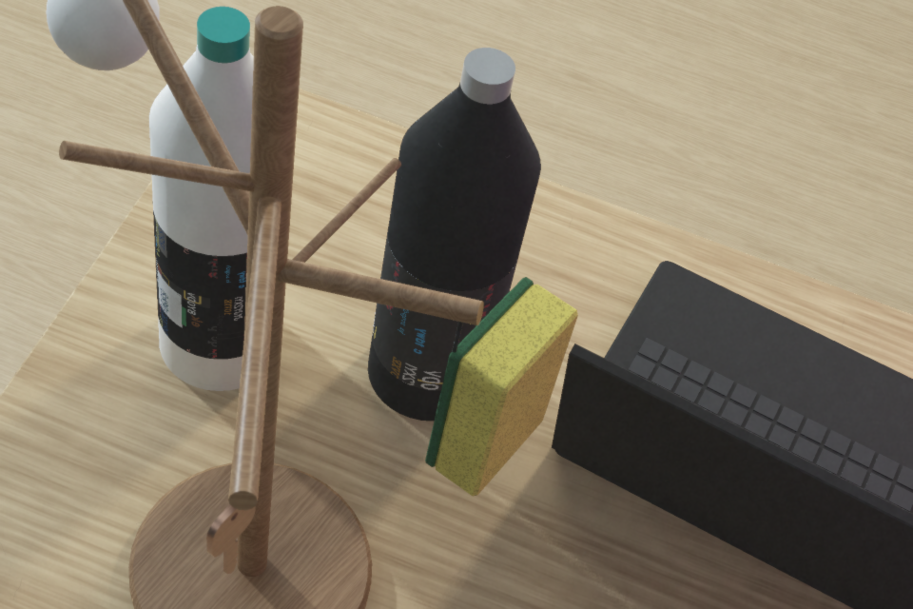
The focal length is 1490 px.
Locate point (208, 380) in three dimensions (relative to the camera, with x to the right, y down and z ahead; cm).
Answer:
(-17.6, 5.4, 105.5)

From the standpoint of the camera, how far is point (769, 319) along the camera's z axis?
115.9 centimetres

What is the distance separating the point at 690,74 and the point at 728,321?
144.6 cm

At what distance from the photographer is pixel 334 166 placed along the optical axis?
3.971 feet

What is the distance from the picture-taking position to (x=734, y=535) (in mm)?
1024

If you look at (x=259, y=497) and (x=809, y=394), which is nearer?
(x=259, y=497)

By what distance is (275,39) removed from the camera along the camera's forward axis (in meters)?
0.594

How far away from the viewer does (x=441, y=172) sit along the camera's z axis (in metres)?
0.885

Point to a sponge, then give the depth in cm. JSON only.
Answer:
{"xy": [499, 385], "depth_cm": 72.3}

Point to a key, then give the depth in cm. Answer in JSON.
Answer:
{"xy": [227, 535], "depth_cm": 56.2}

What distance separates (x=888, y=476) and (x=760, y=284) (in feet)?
0.632

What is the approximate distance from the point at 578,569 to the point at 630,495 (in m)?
0.073

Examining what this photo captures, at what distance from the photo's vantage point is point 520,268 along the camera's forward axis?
117.1cm

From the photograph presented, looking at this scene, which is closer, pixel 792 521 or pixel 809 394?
pixel 792 521

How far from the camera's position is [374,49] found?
8.077 ft

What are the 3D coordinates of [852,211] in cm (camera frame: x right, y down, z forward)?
(63.4, -14.9, 238.4)

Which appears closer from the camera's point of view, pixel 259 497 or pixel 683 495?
pixel 259 497

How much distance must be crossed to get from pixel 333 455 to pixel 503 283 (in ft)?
0.605

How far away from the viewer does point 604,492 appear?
1058 mm
